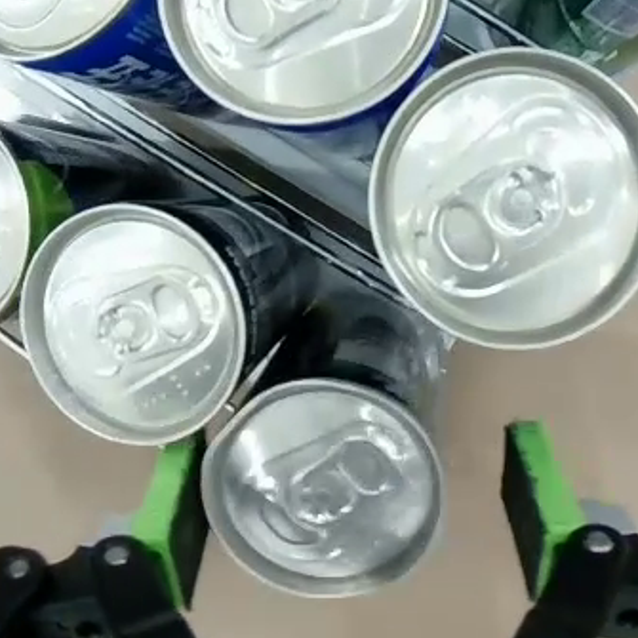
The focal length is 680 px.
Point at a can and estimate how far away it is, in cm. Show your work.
Position in the image: (518, 176)
Edges: (518, 48), (518, 347)
Apparent span = 347 - 48 = 299 px
Real span: about 5.2 cm
Depth = focal length * real span / apparent span = 680 * 5.2 / 299 = 11.8 cm
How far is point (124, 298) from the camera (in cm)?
13.9
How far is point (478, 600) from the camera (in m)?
0.271
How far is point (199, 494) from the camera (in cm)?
13.7
